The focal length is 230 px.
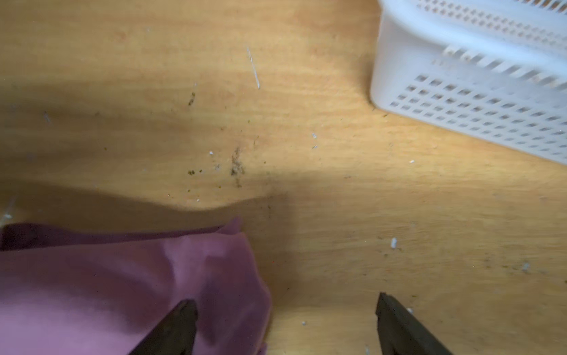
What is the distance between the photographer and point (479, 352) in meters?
0.165

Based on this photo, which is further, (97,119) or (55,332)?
(97,119)

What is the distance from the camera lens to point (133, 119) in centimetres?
20.0

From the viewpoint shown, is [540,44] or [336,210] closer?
[336,210]

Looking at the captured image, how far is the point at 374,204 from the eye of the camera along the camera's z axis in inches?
7.69

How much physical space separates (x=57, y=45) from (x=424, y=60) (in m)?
0.323

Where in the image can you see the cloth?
(149, 296)

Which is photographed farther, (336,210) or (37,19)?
(37,19)

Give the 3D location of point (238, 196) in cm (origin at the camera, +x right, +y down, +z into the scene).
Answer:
(-3.6, 1.4, 18.5)

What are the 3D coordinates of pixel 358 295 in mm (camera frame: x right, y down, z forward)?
(55, 81, 169)

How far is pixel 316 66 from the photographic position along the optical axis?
0.242 meters

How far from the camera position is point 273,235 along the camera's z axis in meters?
0.177

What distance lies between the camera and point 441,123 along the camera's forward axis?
212 mm

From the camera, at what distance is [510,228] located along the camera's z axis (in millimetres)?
201

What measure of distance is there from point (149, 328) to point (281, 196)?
0.389 feet

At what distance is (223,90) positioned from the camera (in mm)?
220

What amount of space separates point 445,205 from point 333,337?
14.1 centimetres

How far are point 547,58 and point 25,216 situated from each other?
1.100 feet
